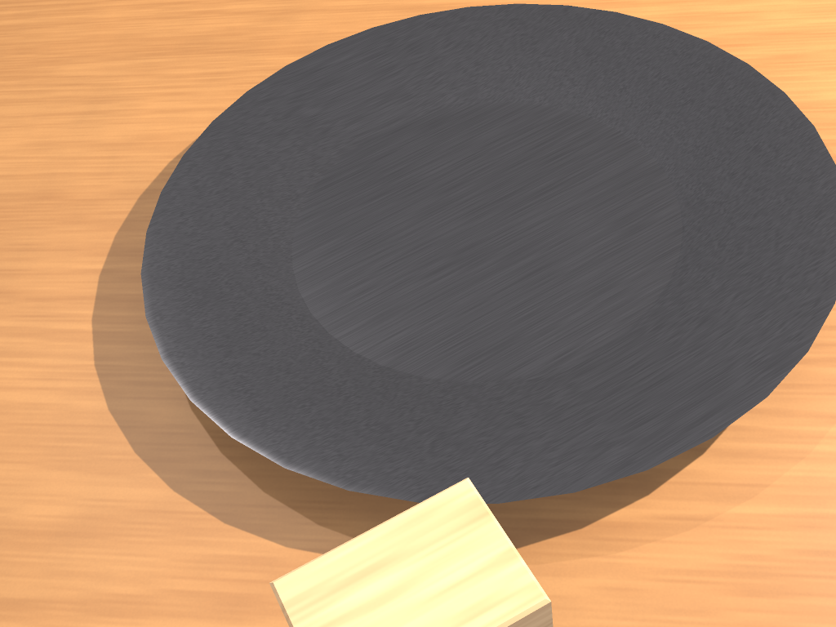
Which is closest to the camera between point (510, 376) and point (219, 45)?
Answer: Point (510, 376).
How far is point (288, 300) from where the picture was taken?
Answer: 37.8 centimeters.
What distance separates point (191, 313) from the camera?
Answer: 36.7 centimeters.
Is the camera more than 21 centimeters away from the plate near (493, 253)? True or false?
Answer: True.
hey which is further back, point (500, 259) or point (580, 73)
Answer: Point (580, 73).
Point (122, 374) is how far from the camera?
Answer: 37.2 centimeters.
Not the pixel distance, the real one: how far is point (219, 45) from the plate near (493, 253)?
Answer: 21.2 centimeters.
